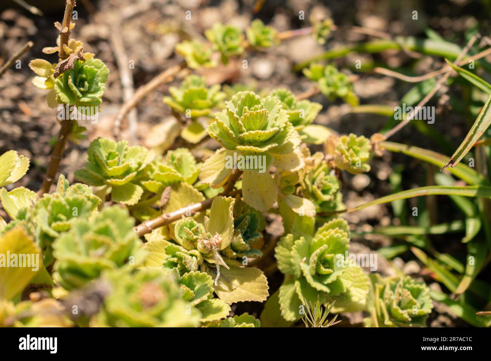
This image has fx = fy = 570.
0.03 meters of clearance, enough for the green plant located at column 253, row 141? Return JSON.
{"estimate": false}

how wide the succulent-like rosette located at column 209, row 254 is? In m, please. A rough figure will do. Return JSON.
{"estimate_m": 0.06}

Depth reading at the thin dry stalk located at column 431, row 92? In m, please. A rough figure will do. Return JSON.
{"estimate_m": 0.32}

